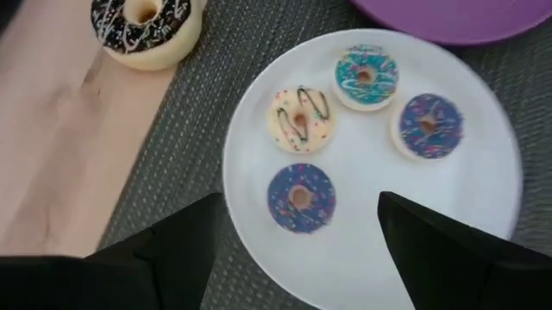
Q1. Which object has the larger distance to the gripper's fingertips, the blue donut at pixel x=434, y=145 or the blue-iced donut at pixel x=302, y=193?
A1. blue donut

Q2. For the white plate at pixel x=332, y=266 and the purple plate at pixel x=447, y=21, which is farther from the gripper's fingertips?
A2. purple plate

